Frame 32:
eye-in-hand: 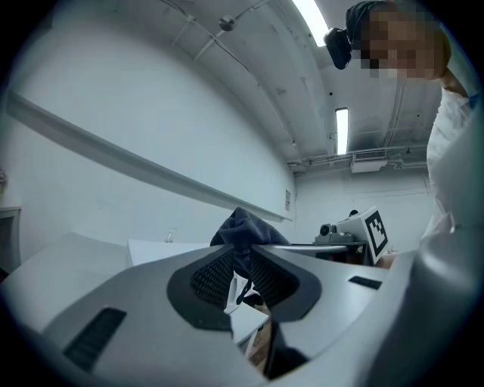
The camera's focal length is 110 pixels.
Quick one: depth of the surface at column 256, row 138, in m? 2.0m.
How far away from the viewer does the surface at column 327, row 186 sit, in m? 3.1m.
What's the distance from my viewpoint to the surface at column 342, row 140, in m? 1.7m.
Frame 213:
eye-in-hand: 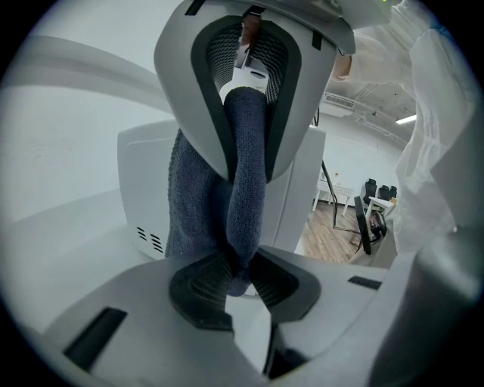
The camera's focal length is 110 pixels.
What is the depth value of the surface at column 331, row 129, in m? 2.8m.
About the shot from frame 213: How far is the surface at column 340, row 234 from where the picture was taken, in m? 1.6m.
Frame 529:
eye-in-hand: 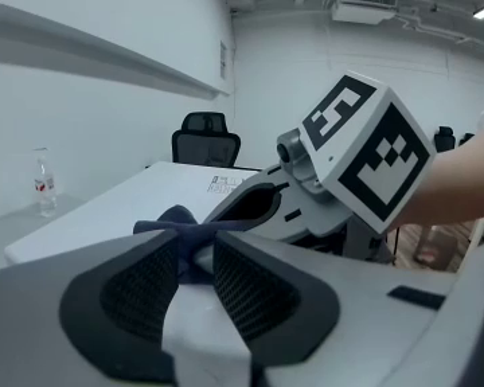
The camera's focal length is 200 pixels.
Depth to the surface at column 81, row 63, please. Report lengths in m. 0.6m.
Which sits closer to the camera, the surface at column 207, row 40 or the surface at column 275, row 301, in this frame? The surface at column 275, row 301.
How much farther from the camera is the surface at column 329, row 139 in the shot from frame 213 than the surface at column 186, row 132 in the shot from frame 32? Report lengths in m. 1.9m.
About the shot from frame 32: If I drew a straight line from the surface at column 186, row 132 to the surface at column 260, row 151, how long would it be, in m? 1.4m.
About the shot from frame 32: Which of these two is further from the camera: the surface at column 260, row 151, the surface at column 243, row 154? The surface at column 260, row 151.
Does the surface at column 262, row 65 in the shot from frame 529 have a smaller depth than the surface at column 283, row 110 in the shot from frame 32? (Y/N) N.
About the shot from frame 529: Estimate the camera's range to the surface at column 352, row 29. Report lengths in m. 2.8m.
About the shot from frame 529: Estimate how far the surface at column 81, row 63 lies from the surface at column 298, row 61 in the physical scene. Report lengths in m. 3.5m.
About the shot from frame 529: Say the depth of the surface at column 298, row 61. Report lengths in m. 3.1m.
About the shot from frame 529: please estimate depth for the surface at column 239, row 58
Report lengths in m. 3.2m.
